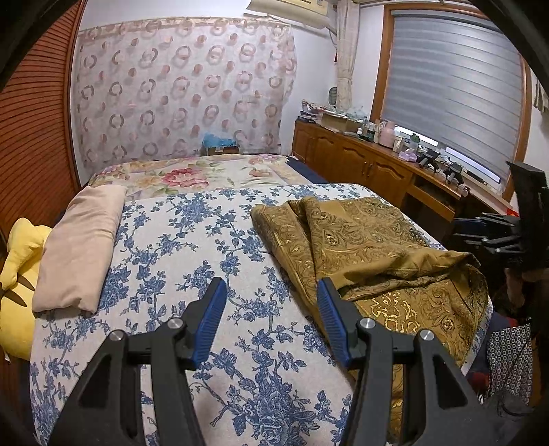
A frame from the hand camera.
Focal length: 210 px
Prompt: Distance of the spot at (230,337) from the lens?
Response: 0.177 m

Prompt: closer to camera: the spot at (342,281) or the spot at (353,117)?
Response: the spot at (342,281)

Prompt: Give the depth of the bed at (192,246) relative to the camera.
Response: 0.272 m

